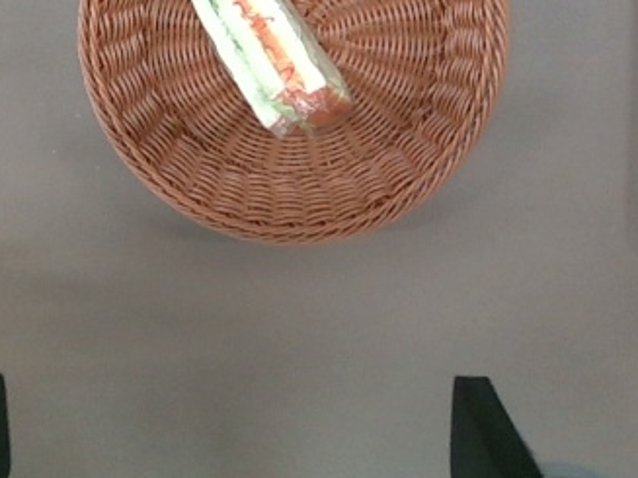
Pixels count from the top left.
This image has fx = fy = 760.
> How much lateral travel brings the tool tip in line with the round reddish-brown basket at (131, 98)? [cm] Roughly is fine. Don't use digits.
ten centimetres left
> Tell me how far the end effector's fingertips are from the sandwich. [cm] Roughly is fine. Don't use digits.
thirty-three centimetres
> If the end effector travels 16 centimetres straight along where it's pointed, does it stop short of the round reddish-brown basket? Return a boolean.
true
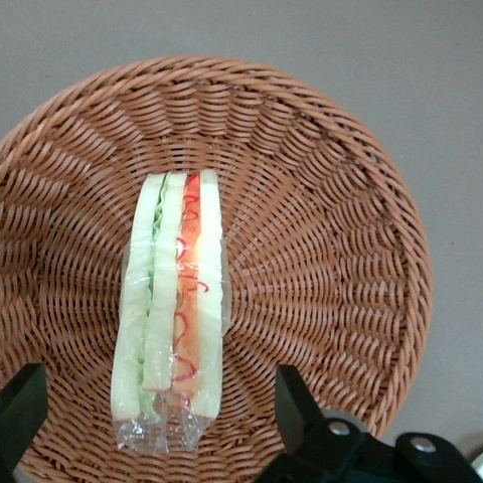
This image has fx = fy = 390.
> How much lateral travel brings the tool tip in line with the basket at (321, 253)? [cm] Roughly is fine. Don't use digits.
ten centimetres right
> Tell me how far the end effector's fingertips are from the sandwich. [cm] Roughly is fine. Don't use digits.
three centimetres
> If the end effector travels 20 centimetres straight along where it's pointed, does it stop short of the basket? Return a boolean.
false
